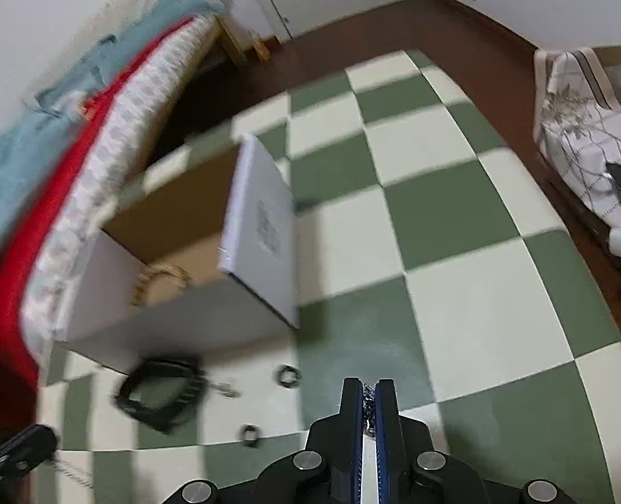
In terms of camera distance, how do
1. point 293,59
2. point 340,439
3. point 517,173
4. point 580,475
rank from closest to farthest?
point 340,439 < point 580,475 < point 517,173 < point 293,59

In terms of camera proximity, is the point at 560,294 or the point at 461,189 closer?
the point at 560,294

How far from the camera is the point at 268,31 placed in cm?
193.7

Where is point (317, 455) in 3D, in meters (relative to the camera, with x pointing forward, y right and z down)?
(0.068, 0.000, 0.043)

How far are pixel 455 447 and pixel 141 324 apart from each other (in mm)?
190

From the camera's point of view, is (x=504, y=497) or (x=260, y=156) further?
(x=260, y=156)

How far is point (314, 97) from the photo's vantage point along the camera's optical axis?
0.39 meters

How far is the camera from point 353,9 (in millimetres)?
1858

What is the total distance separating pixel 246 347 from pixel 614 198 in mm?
576

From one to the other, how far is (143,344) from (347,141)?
233mm

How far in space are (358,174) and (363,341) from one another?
13.7 centimetres

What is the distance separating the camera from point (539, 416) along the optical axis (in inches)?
5.10

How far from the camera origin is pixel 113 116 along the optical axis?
823mm

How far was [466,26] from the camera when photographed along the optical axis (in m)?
1.30

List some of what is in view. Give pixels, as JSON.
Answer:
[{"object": "silver chain", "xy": [368, 409]}]

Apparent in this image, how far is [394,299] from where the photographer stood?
0.20m

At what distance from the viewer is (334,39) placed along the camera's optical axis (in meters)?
1.70

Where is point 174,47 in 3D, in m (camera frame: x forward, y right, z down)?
(1.171, -0.558, -0.806)
